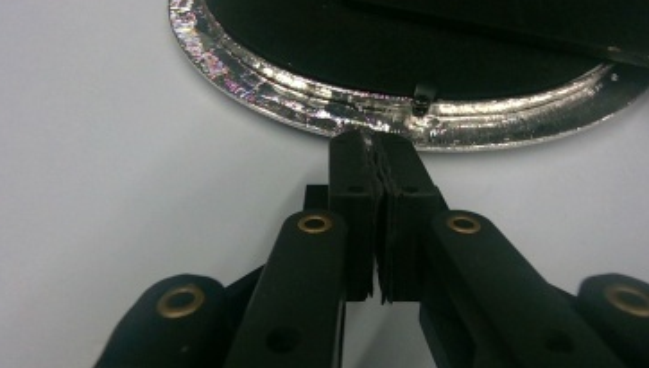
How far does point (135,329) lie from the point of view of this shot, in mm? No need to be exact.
55
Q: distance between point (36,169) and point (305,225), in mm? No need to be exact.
95
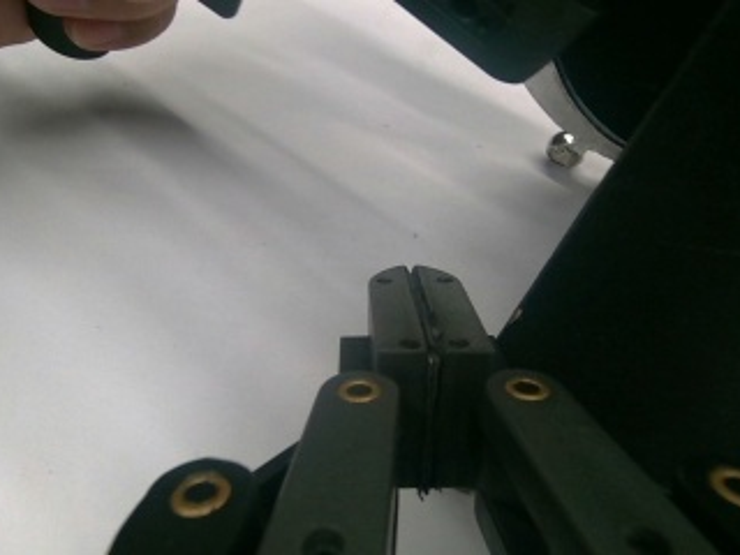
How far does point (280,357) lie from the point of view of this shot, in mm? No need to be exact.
124
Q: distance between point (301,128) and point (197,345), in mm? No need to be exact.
89
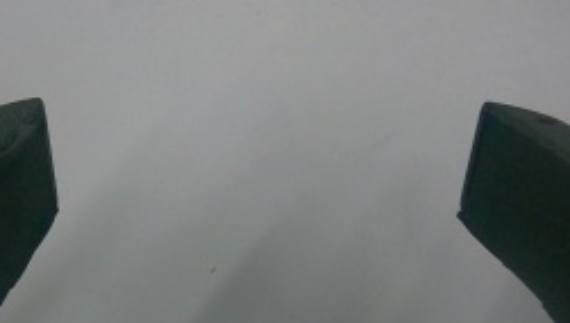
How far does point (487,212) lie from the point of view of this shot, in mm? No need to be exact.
95
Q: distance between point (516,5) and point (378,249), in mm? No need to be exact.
107
